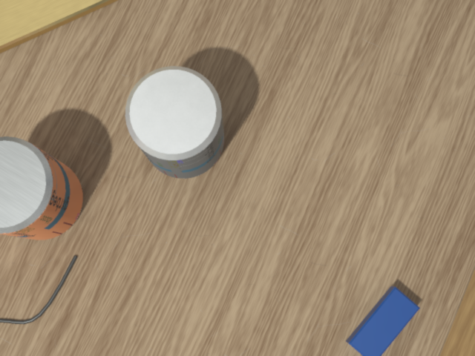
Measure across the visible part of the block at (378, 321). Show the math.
True span ≈ 3.0 cm
Opposite edges: (369, 313), (396, 336)
Span in pixels = √((396 - 369)² + (336 - 313)²) = 35 px
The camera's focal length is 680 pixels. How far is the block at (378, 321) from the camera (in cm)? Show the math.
Distance from the camera = focal length · true span / span in pixels = 680 · 3.0 / 35 = 58.3 cm
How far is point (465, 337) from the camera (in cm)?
128.2
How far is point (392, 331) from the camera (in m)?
0.584
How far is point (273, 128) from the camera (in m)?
0.629
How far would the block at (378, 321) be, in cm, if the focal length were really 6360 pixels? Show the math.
Distance from the camera = focal length · true span / span in pixels = 6360 · 3.0 / 35 = 545.1 cm
